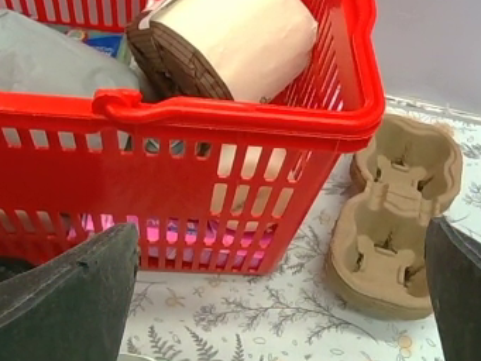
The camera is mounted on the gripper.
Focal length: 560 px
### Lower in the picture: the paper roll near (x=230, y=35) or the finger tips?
the finger tips

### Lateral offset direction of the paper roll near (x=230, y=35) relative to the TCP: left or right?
left

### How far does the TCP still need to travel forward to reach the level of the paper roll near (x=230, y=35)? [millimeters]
254

